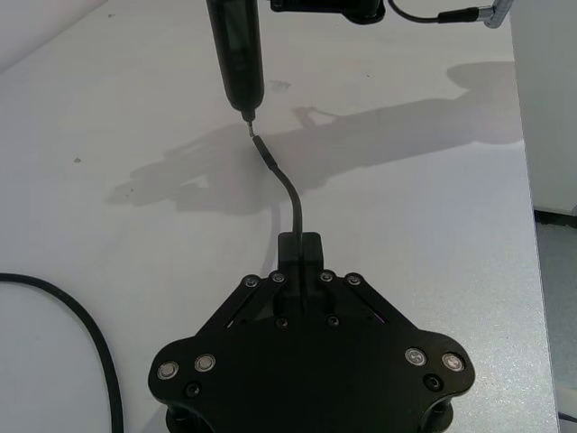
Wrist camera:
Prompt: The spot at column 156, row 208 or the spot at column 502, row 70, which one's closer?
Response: the spot at column 156, row 208

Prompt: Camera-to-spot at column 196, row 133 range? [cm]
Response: 29 cm

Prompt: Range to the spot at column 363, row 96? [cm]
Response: 31 cm

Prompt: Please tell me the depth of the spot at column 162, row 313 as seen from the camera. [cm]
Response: 20 cm

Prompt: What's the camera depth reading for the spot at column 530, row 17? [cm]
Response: 65 cm

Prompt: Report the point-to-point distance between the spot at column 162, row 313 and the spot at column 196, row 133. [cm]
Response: 16 cm

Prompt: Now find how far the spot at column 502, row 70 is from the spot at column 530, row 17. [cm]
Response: 47 cm

